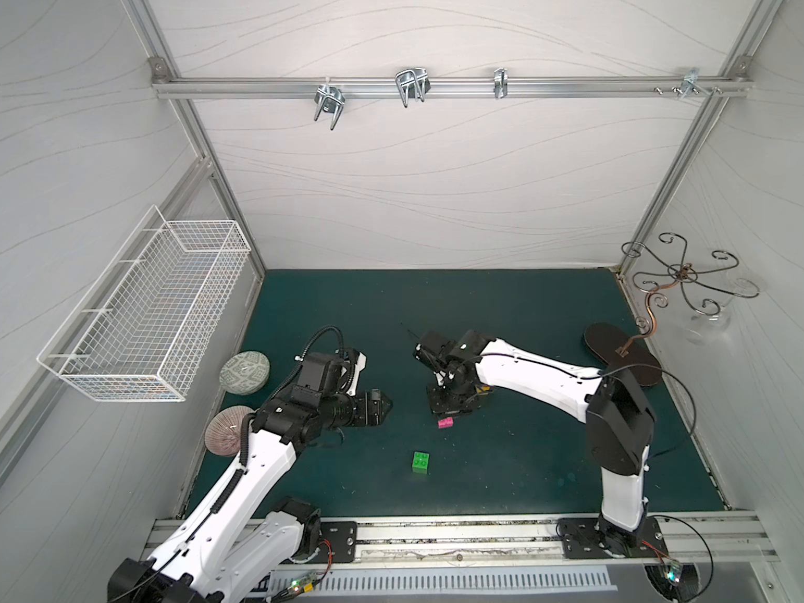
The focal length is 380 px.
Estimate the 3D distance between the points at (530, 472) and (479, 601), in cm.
26.0
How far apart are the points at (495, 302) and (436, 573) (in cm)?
70.7
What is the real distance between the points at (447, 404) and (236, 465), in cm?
37.8
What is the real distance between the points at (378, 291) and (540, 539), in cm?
76.8
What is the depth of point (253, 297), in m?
1.22
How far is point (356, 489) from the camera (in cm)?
81.6
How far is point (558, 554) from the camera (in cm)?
74.7
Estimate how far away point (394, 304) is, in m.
1.16
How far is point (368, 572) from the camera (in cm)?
72.0
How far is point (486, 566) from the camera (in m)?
0.73
